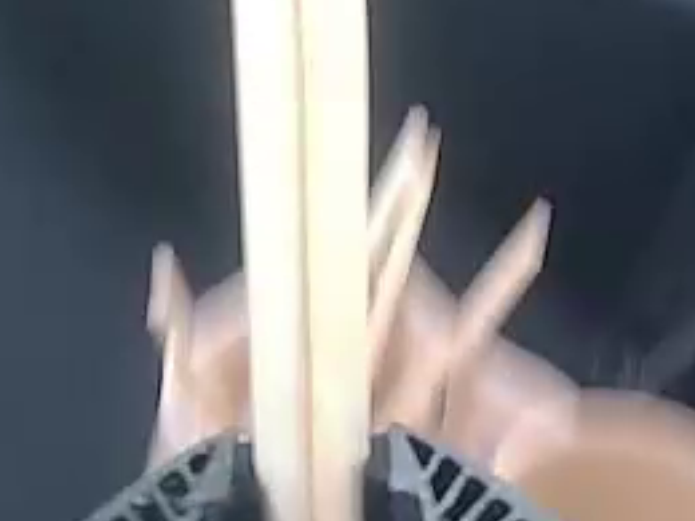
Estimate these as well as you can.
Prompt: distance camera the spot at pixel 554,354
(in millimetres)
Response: 534 mm

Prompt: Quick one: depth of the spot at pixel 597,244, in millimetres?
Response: 584 mm

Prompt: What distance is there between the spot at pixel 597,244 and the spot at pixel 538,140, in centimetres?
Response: 6.7 cm

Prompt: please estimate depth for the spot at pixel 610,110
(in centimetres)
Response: 51.5 cm

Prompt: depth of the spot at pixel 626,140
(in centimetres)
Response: 52.3 cm

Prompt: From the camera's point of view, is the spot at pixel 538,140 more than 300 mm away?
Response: yes

